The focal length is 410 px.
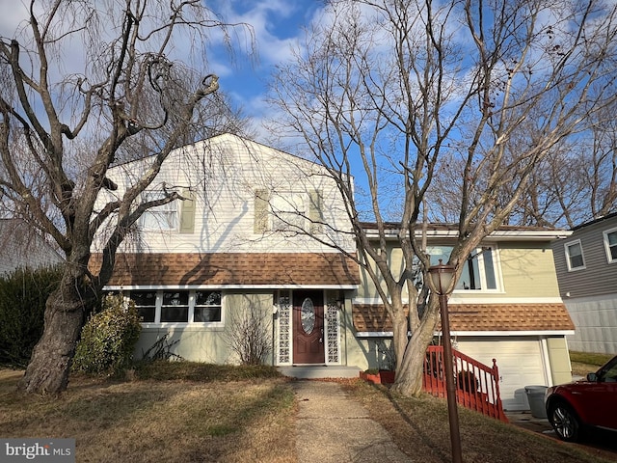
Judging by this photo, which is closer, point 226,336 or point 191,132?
point 191,132

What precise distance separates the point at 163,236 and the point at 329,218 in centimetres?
518

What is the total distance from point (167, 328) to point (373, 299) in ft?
20.0

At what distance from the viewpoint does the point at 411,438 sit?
550cm

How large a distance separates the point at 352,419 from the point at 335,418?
0.28 metres

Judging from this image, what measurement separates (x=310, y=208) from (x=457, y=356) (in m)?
6.26

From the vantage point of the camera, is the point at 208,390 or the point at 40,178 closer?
the point at 40,178

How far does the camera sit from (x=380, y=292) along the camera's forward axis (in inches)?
371

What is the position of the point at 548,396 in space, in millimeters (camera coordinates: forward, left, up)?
(8062, -4735, -3268)

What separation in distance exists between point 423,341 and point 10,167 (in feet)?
26.2

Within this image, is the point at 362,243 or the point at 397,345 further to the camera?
the point at 362,243

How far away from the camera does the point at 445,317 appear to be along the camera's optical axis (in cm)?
499

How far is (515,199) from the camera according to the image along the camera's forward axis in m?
8.16

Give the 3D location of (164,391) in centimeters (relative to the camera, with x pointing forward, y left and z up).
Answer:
(815, 288, -319)

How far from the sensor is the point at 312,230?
12.6 meters

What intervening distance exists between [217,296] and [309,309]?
9.22 feet

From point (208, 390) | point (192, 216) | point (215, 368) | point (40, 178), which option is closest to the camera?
point (40, 178)

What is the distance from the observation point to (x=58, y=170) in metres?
7.01

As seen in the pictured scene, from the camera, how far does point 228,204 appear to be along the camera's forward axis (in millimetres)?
13039

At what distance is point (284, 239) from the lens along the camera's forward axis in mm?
12680

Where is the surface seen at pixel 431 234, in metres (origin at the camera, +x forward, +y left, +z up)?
(12.21, -3.68, -0.10)

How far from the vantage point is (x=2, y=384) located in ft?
27.9

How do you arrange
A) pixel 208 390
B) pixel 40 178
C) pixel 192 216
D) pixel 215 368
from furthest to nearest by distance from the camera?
pixel 192 216 > pixel 215 368 > pixel 208 390 > pixel 40 178
